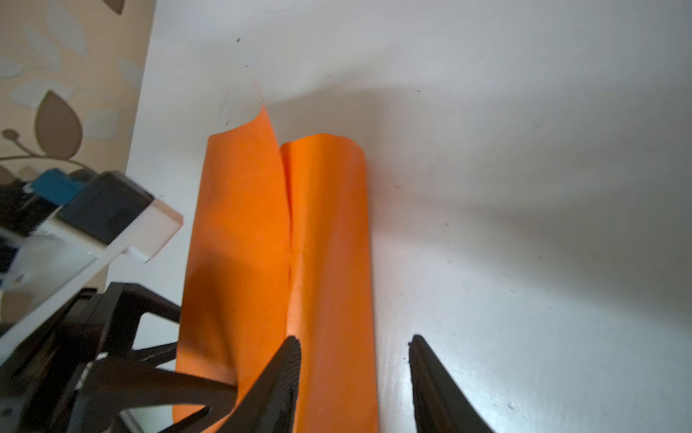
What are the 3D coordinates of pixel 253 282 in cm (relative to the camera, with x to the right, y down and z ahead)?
(-6.7, 4.5, 16.1)

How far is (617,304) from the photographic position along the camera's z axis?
0.13 meters

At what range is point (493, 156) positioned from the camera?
16.4cm

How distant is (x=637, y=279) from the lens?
0.413 feet

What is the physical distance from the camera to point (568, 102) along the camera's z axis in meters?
0.15

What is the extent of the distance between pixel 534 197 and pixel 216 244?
0.711 feet

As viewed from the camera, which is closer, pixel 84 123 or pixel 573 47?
pixel 573 47

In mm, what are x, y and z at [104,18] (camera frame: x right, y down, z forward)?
(-492, -354, 476)

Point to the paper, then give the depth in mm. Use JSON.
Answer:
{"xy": [325, 244], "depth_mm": 151}

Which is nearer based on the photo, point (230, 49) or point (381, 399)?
point (381, 399)

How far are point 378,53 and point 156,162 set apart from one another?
412mm

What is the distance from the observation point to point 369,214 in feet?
0.67

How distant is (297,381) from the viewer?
0.297 ft

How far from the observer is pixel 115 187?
136mm

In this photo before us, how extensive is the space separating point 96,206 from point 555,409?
0.911 ft

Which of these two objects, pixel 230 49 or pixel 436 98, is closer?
pixel 436 98

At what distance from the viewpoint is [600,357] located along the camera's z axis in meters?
0.13

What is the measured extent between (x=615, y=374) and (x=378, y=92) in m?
0.23
